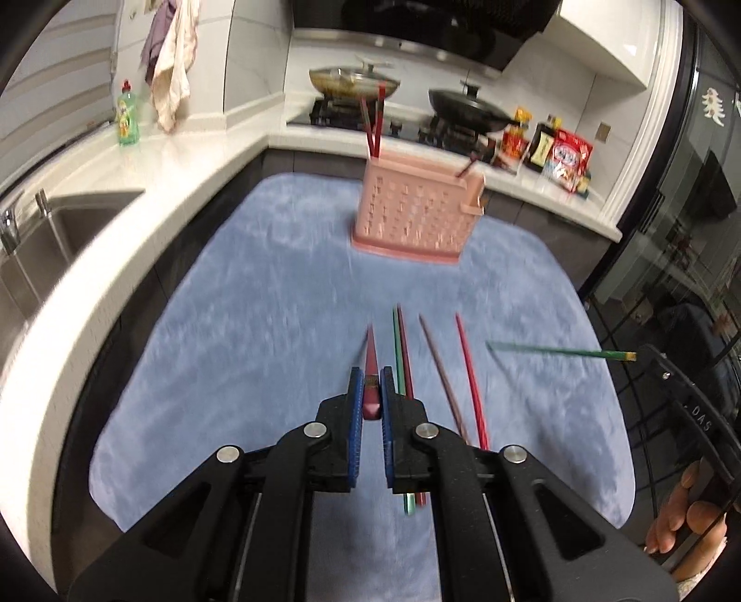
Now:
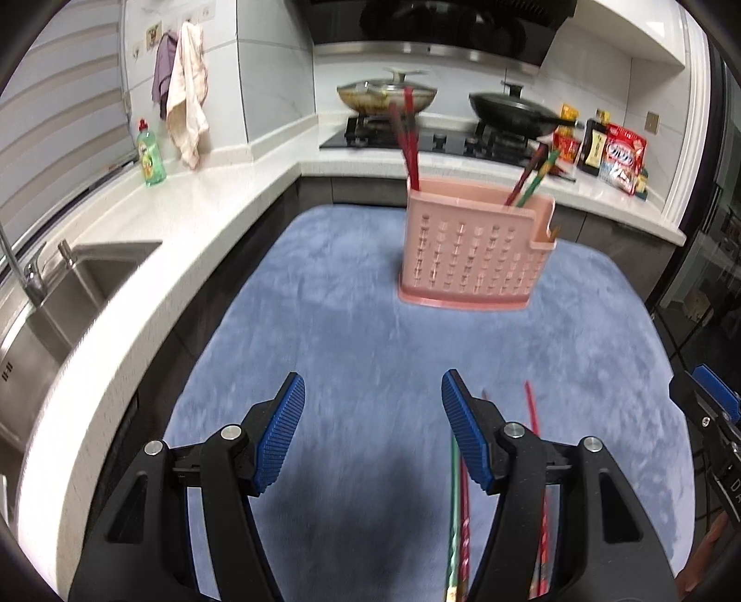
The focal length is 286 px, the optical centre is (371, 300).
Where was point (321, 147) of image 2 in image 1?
[288, 123]
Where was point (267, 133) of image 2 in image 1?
[241, 105]
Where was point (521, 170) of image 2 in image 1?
[467, 159]
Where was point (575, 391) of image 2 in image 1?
[499, 327]
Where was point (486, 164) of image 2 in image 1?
[435, 151]
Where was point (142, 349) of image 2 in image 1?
[130, 274]
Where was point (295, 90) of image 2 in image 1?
[269, 68]
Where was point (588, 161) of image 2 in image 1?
[534, 159]
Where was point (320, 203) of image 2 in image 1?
[283, 172]
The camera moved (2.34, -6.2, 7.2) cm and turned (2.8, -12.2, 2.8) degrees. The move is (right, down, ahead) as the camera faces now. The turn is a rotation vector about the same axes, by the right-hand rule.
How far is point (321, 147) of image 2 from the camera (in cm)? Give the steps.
Match in image 1: (288, 123)
Lens distortion: too large to triangulate
Depth ≈ 70.0 cm
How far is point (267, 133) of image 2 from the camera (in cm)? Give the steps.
Match in image 1: (241, 105)
Lens distortion: too large to triangulate
Depth ≈ 69.6 cm
